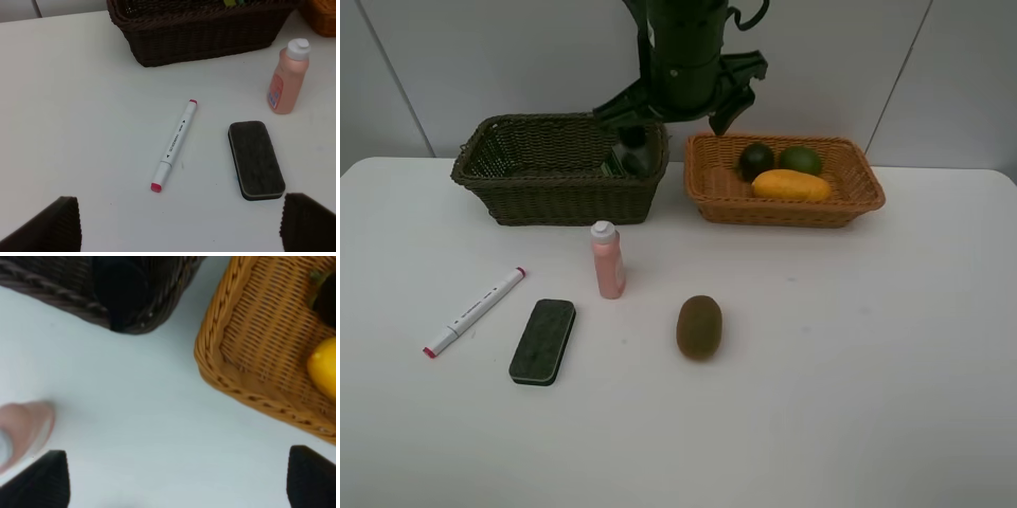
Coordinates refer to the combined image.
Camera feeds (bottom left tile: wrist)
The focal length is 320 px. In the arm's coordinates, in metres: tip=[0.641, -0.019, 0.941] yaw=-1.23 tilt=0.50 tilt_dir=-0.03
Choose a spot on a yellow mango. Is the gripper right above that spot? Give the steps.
Yellow mango: at (323, 366)
Spot straight below the gripper: (123, 426)
Offset right in the image ≈ 0.169 m
Offset up in the image ≈ 0.057 m
Image right, in the arm's axes = (cos(yaw), sin(yaw)) = (cos(-1.23), sin(-1.23)) = (0.334, -0.942)
Image up, in the arm's axes = (-sin(yaw), cos(yaw)) = (0.942, 0.334)
Move = offset right * image right + offset up * image up = 0.169 * (0.334, -0.942) + 0.057 * (0.942, 0.334) = (0.110, -0.140) m
Target = tip + move = (0.641, -0.019) + (0.110, -0.140) = (0.751, -0.159) m
Length of the move = sqrt(0.110^2 + (-0.140)^2) = 0.178 m
Lined up (within 0.02 m)? 0.178 >= 0.02, so no
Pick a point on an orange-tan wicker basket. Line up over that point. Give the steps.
Orange-tan wicker basket: at (252, 334)
Spot straight below the gripper: (123, 426)
Offset right in the image ≈ 0.125 m
Offset up in the image ≈ 0.093 m
Image right, in the arm's axes = (cos(yaw), sin(yaw)) = (cos(-1.23), sin(-1.23)) = (0.334, -0.942)
Image up, in the arm's axes = (-sin(yaw), cos(yaw)) = (0.942, 0.334)
Move = offset right * image right + offset up * image up = 0.125 * (0.334, -0.942) + 0.093 * (0.942, 0.334) = (0.129, -0.087) m
Target = tip + move = (0.641, -0.019) + (0.129, -0.087) = (0.770, -0.106) m
Length of the move = sqrt(0.129^2 + (-0.087)^2) = 0.156 m
Lined up to begin with (within 0.02 m)? 0.156 >= 0.02, so no
